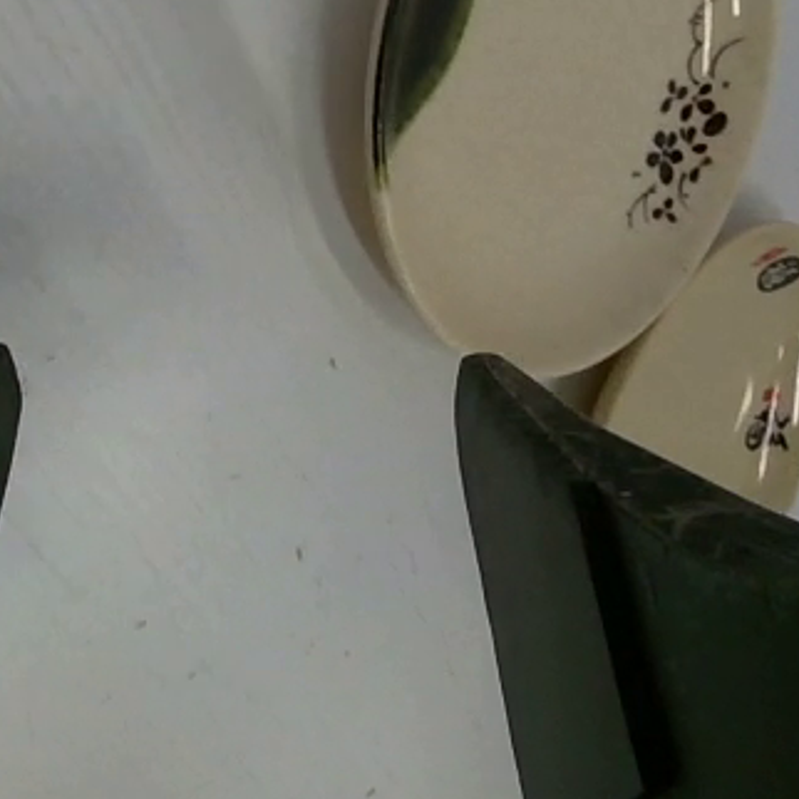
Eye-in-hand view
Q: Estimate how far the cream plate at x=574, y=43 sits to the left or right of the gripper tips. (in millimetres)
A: right: 81
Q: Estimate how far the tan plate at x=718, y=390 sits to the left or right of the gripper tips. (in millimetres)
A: right: 161
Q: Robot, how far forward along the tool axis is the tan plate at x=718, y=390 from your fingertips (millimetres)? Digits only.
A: 97
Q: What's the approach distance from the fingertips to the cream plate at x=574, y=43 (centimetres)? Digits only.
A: 11.3
